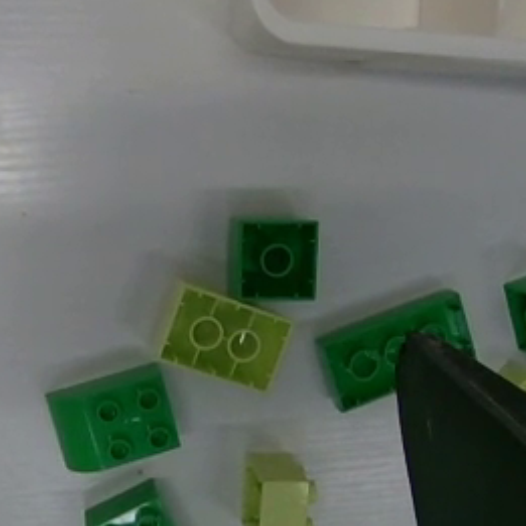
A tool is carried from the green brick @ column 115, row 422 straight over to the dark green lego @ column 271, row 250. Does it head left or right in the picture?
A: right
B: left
A: right
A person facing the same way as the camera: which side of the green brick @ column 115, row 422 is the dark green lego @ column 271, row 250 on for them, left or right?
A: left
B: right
B: right
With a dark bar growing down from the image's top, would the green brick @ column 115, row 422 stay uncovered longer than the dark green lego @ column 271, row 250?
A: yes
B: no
A: yes
